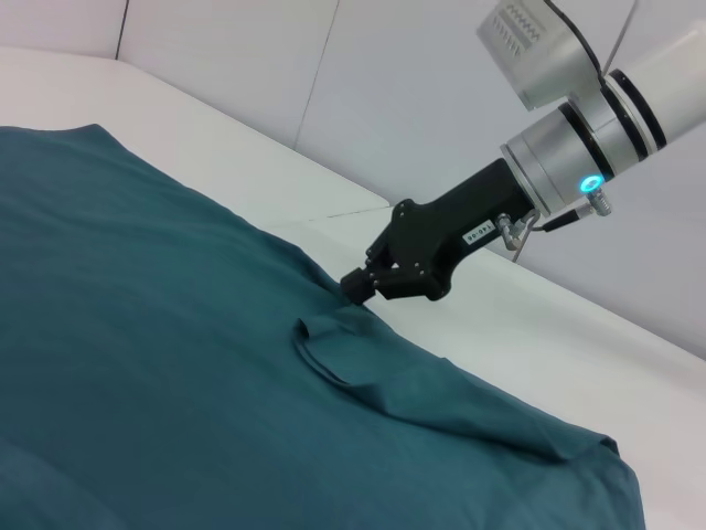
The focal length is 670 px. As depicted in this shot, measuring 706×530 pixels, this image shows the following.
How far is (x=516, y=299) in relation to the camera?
2.402 feet

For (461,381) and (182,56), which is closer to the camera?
(461,381)

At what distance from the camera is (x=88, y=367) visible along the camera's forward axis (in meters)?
0.379

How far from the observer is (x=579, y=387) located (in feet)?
1.911

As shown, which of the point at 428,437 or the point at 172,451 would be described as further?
the point at 428,437

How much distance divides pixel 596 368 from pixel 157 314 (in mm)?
409

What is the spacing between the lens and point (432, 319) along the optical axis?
0.605 meters

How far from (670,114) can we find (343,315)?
0.267 meters

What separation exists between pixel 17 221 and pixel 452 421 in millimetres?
349

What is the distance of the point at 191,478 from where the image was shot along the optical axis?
329 mm

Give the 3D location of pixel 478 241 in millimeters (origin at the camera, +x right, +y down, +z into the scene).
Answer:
(95, -19, 480)

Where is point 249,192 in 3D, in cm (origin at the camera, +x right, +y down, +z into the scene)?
(-10.7, -8.5, 75.4)

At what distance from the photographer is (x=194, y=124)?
3.099ft

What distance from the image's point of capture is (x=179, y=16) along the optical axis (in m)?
1.081

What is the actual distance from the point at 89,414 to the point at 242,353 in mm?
118

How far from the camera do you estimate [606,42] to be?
2.471 ft

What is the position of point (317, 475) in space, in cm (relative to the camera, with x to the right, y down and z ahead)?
(-1.5, 11.1, 36.2)

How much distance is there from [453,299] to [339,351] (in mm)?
215

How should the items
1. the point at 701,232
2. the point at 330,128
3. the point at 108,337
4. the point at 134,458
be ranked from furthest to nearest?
the point at 330,128, the point at 701,232, the point at 108,337, the point at 134,458

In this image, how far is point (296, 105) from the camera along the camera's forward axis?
0.992 meters

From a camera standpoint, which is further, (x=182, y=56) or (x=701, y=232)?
(x=182, y=56)

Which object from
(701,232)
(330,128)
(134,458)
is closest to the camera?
(134,458)

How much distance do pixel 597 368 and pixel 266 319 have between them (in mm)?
331
